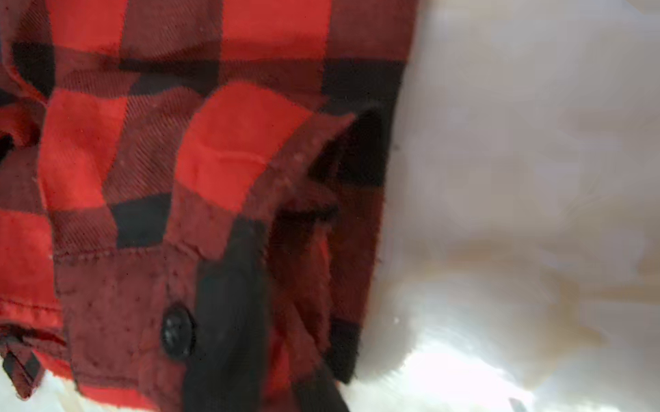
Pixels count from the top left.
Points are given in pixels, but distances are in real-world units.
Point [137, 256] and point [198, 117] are 39 mm apart.
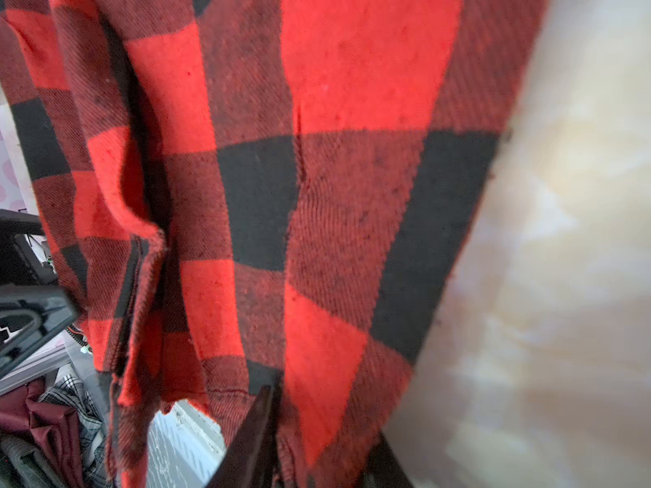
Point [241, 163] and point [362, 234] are 43 mm apart.
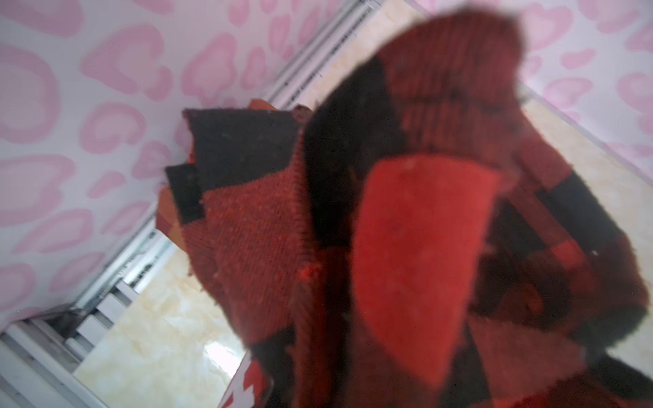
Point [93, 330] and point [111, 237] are 107 mm apart.
